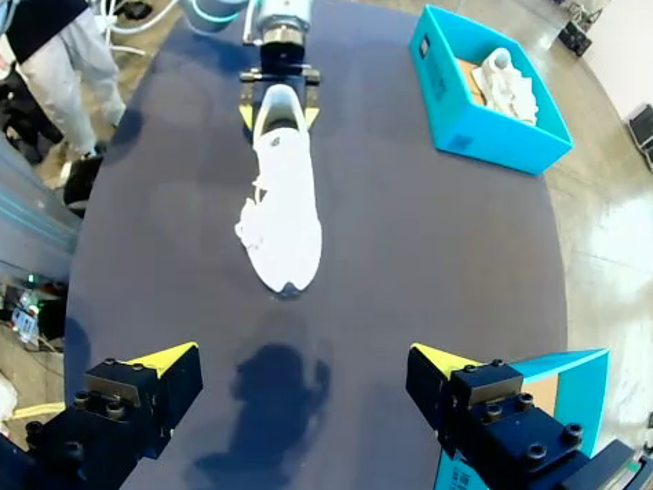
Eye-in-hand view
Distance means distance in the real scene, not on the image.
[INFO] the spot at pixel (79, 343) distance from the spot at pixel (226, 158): 40.9 cm
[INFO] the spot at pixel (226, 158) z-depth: 45.2 cm
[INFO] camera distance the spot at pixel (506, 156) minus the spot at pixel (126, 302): 13.7 cm
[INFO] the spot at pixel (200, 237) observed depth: 40.9 cm
